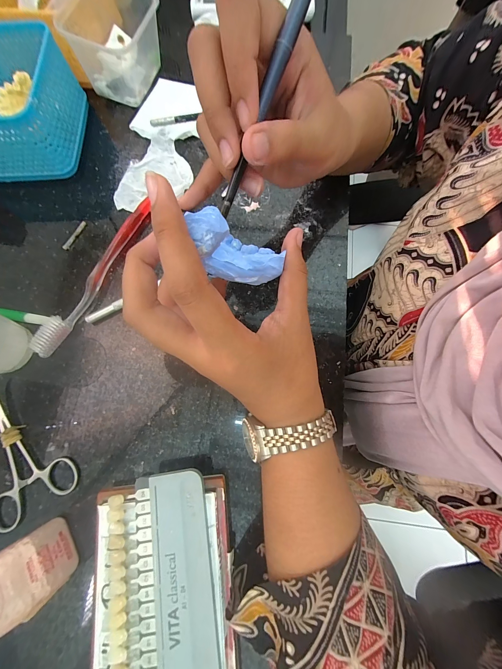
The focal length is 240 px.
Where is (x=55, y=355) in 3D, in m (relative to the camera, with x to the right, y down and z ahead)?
(-0.182, 0.020, 0.227)

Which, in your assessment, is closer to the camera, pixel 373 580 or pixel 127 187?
pixel 373 580

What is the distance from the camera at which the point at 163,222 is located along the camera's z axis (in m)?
0.09

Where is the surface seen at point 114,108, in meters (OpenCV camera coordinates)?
(-0.169, -0.280, 0.301)

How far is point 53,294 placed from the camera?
24.2 cm

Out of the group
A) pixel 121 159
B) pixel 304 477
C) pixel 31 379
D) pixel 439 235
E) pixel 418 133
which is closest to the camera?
pixel 304 477

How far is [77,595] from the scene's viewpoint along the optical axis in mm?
182

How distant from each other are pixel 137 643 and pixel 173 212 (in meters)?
0.25

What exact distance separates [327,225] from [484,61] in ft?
0.47

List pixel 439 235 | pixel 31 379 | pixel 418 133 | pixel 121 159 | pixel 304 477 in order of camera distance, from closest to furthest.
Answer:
1. pixel 304 477
2. pixel 439 235
3. pixel 31 379
4. pixel 418 133
5. pixel 121 159

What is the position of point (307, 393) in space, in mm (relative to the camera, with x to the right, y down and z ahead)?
(34, 36, 147)

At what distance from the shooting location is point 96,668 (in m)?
0.15

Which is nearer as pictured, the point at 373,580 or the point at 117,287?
the point at 373,580

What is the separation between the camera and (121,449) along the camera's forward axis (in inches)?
8.15

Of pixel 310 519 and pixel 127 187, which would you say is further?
pixel 127 187

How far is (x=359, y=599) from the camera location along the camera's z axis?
0.13 meters

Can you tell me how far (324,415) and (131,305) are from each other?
131 mm

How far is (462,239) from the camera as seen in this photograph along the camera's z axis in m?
0.17

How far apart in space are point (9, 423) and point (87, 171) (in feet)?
0.89

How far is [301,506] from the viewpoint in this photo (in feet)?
0.45

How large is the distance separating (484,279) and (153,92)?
399 mm

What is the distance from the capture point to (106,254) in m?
0.25

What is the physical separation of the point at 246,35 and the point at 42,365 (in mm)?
275
